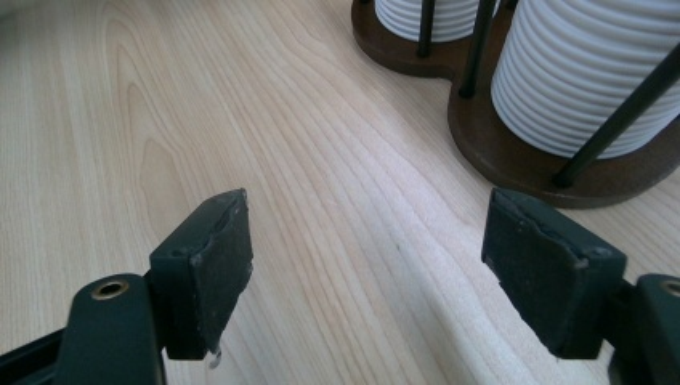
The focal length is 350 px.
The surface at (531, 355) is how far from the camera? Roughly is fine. 14 cm.
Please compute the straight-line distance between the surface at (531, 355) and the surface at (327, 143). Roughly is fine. 14 cm.
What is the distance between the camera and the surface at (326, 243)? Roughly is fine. 17 cm.
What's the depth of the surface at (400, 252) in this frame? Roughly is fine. 16 cm.
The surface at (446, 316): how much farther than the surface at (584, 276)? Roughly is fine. 8 cm.
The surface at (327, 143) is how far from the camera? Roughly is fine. 20 cm.
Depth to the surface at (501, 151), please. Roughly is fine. 17 cm.
